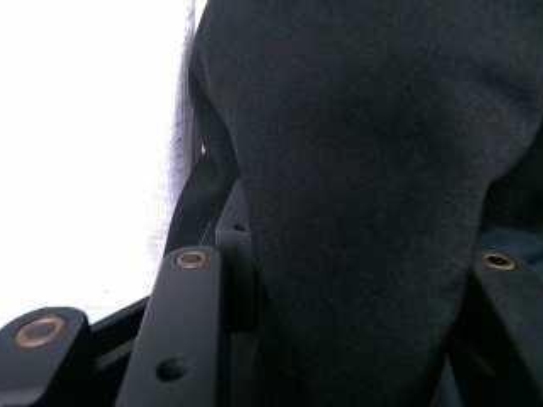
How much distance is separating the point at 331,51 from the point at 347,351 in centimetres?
5.5

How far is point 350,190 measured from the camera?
2.60 inches

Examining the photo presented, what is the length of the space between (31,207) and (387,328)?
195mm

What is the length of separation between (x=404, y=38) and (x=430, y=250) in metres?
0.04

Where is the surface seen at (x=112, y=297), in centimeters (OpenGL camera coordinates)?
(-8.0, -4.8, -19.3)

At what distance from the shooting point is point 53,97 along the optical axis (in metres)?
0.19

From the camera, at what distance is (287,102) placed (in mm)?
70

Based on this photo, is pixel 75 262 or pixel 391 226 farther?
pixel 75 262

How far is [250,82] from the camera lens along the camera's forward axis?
7.6 centimetres

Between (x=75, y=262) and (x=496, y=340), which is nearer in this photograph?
(x=496, y=340)

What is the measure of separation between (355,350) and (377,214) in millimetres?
25

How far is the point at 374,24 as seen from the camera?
0.209ft

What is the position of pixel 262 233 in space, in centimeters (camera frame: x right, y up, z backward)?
(-0.2, -0.6, -7.5)

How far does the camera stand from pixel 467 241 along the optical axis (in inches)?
2.53

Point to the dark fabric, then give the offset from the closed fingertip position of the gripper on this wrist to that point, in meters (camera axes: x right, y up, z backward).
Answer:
(379,128), offset (0.001, 0.015, 0.047)

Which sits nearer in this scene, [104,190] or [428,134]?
[428,134]

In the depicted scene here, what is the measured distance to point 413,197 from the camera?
2.48 inches

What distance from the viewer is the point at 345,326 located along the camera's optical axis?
0.07m
